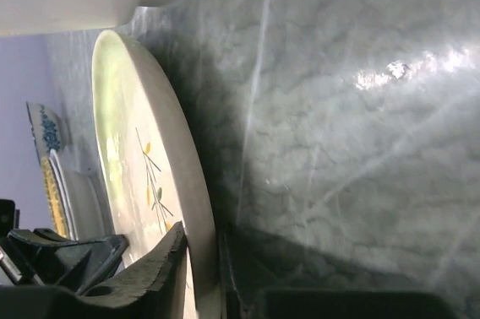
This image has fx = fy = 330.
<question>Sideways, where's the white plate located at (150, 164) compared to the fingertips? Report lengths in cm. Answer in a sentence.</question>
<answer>It's 3.8 cm to the left.</answer>
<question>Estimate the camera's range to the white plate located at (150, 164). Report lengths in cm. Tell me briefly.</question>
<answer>Depth: 21.6 cm.</answer>
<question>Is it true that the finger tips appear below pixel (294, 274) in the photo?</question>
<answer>No.</answer>
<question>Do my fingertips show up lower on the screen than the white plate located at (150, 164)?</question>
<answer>Yes.</answer>
